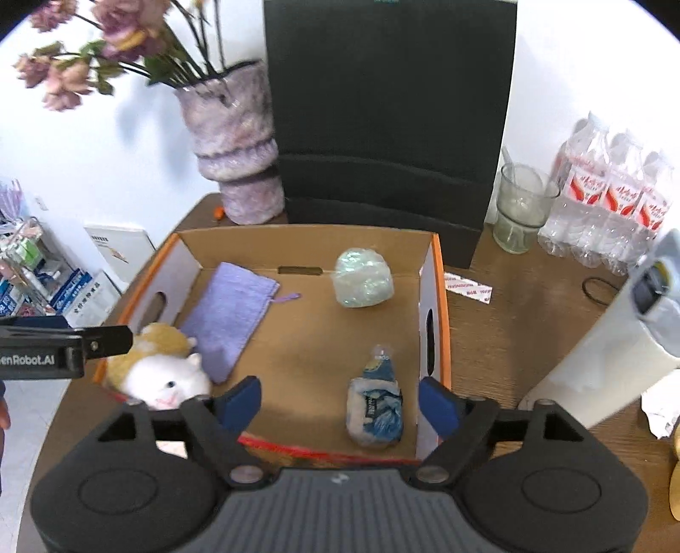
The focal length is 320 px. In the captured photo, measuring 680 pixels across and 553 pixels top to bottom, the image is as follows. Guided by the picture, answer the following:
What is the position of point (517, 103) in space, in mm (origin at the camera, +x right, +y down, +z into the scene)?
(222, -257, 291)

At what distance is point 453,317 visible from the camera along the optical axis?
0.343 m

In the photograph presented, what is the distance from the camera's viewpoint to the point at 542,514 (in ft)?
0.125

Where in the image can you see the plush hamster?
(164,374)

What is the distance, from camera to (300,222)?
42.2 centimetres

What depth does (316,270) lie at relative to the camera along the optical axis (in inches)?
15.42

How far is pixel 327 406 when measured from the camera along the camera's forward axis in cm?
29.1

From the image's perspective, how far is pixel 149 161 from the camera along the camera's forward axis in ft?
1.835

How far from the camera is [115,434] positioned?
66 millimetres

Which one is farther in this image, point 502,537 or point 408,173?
point 408,173

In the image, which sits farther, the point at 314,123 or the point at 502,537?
the point at 314,123

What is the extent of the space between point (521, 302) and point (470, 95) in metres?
0.247

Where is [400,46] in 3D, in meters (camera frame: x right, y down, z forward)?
(0.054, -0.239, 0.214)

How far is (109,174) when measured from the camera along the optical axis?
62.3 cm

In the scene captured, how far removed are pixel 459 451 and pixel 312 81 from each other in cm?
34.0

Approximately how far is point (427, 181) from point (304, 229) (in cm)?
14.7

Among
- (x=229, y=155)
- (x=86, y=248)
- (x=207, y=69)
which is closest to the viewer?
(x=207, y=69)

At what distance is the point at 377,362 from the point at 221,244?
0.245 metres
